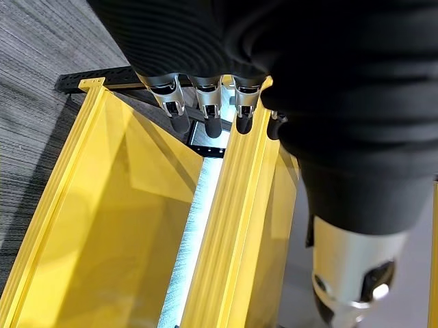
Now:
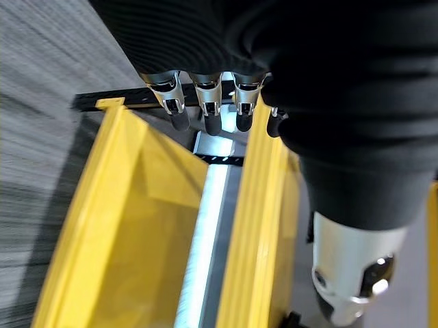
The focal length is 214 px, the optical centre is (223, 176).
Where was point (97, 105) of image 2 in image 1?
[79, 86]
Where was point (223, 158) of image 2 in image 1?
[220, 150]
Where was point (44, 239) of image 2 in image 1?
[17, 228]
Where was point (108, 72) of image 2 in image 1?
[97, 53]
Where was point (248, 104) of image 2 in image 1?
on the gripper
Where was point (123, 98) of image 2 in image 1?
[104, 78]
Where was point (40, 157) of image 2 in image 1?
[17, 140]
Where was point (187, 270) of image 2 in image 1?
[174, 266]
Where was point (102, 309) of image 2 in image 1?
[73, 307]
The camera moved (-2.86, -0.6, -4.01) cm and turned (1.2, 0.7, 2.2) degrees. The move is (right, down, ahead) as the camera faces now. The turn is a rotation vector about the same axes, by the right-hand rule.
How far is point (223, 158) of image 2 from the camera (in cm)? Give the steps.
Match in image 1: (220, 150)
Lens distortion: small
With the camera's turn undone = (220, 150) rotated by (-1.2, -0.7, -2.2) degrees = (216, 155)
Shift in x = 216 − 223 = -7 px, too small to triangulate
Depth by eye ≈ 79.7 cm
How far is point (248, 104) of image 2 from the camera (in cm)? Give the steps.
Match in image 1: it moves with the camera, so can't triangulate
Depth by eye ≈ 15.5 cm
